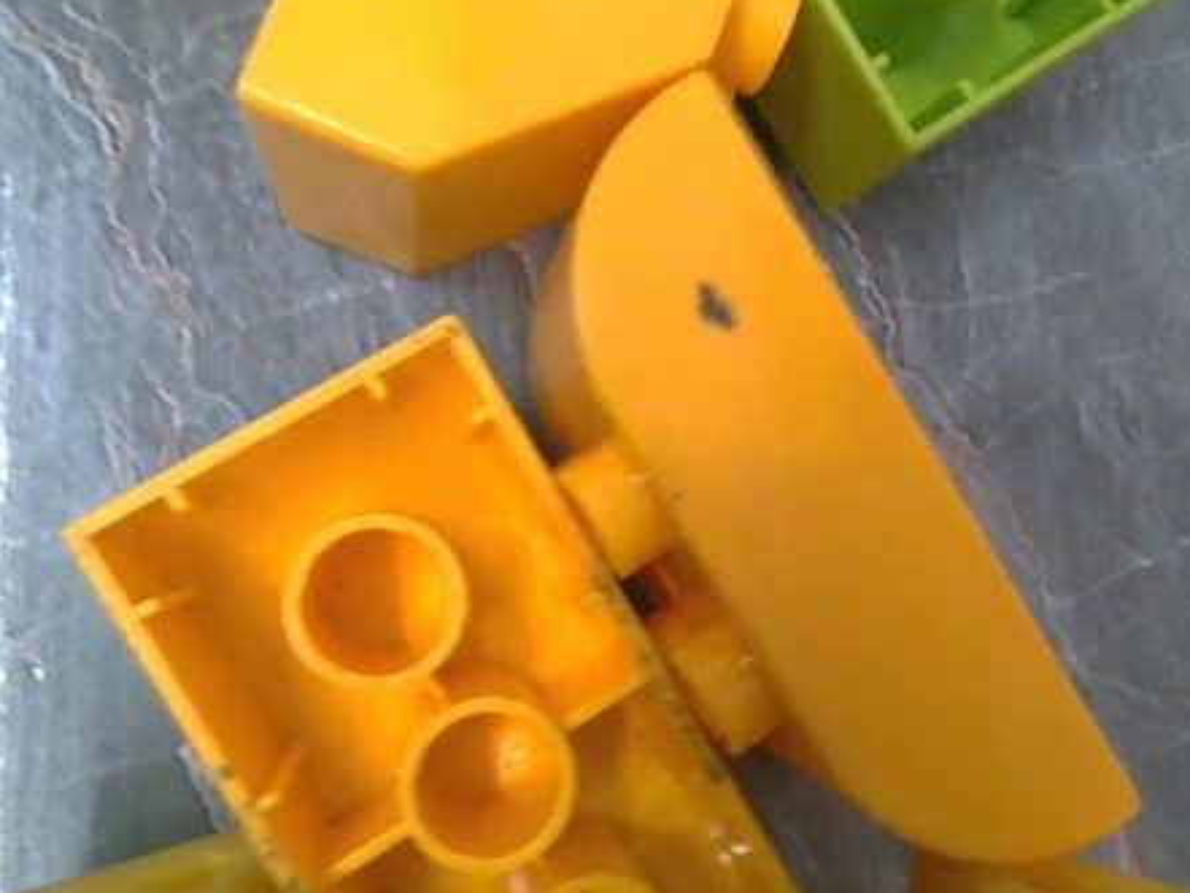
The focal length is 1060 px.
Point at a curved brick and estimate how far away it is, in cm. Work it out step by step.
Pixel: (818, 570)
Opposite edges: (589, 189), (983, 859)
Size in the image = √((983 - 589)² + (859 - 189)²) = 777 px
True size ≈ 5.4 cm
Distance = focal length · true size / size in the image = 1060 · 5.4 / 777 = 7.4 cm
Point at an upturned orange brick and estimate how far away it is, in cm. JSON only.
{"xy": [468, 762], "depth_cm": 7.7}
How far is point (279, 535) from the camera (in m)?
0.079
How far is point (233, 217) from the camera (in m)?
0.098
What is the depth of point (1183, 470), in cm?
11.6
